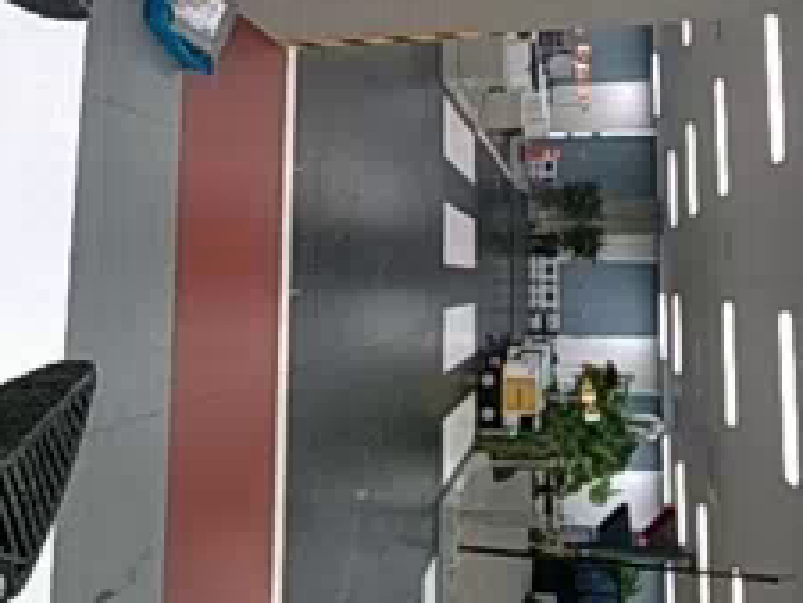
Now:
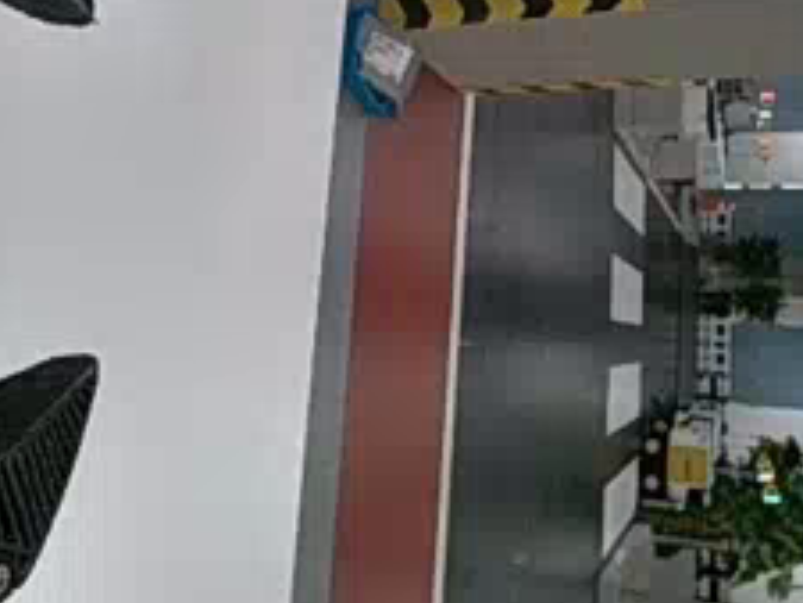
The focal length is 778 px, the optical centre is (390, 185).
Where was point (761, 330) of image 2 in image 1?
[586, 266]
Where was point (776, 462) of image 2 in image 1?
[597, 384]
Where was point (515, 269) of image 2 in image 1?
[345, 221]
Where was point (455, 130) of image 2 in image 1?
[277, 84]
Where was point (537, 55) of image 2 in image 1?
[350, 9]
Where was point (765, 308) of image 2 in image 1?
[588, 247]
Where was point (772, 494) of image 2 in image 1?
[592, 413]
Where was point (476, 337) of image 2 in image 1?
[306, 288]
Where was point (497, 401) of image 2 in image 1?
[332, 347]
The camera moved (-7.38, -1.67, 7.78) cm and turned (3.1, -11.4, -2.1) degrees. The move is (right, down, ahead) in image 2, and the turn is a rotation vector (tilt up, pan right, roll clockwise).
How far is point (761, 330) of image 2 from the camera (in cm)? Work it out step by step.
In image 1: (586, 266)
Lens distortion: small
Corrected for the turn = (586, 266) rotated by (-3.1, 11.4, 2.1) degrees = (760, 327)
Disparity in y = 327 - 330 = -3 px, too small to triangulate
Depth by eye ~ 1418.2 cm
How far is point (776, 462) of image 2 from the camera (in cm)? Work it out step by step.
In image 1: (597, 384)
Lens distortion: small
Corrected for the turn = (597, 384) rotated by (-3.1, 11.4, 2.1) degrees = (770, 458)
Disparity in x = 770 - 776 = -6 px, too small to triangulate
Depth by eye ~ 926.2 cm
